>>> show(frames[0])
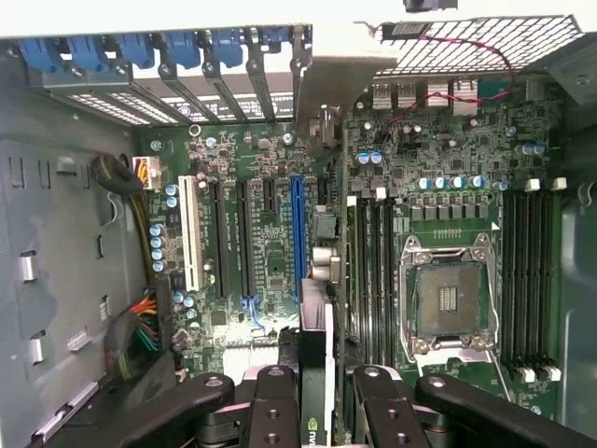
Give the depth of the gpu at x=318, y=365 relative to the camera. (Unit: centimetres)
12.2
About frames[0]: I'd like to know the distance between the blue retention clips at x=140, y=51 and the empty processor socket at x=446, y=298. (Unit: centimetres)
26.3
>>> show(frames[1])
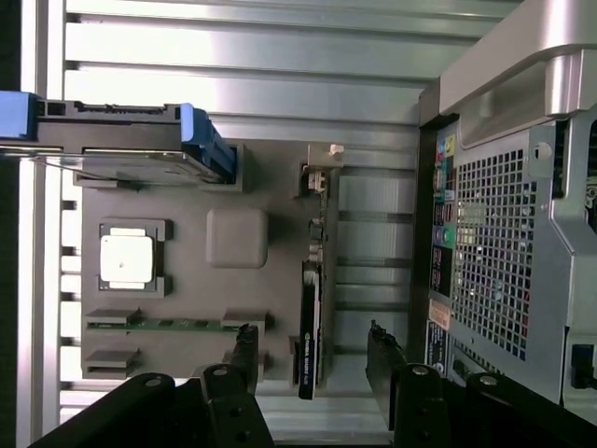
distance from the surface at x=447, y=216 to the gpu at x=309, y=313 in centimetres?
13.1
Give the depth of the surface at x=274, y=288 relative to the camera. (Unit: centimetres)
31.8
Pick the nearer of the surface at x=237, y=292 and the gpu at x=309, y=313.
gpu at x=309, y=313
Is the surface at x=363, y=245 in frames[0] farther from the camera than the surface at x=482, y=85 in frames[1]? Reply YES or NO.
YES
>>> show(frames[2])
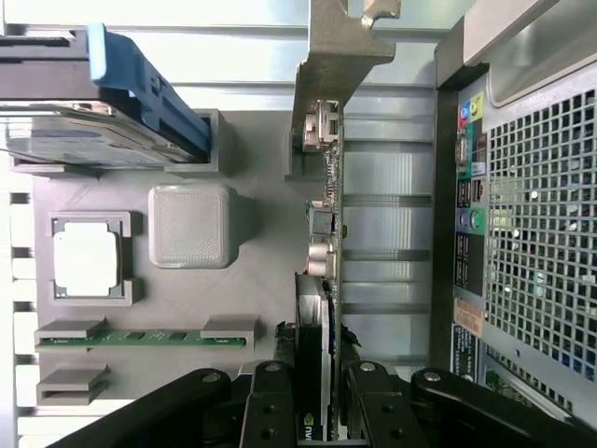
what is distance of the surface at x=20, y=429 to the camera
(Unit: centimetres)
27.4
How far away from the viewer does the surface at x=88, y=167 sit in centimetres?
24.5
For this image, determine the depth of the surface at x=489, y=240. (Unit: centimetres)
21.0
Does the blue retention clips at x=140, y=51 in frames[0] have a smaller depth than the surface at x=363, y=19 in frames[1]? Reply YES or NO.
YES
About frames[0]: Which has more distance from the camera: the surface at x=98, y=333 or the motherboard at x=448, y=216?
motherboard at x=448, y=216
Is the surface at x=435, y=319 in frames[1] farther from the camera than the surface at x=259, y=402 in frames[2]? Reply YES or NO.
YES
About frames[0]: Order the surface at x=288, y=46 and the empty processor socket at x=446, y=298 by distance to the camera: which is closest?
surface at x=288, y=46
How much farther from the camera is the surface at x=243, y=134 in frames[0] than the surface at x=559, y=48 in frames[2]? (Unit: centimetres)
11.7
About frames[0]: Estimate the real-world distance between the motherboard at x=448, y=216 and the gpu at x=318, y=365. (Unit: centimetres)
19.6
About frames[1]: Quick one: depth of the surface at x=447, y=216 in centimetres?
28.2
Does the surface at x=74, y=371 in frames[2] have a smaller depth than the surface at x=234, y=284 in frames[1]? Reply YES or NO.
YES
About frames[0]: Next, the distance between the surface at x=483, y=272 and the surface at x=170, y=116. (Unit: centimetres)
25.9
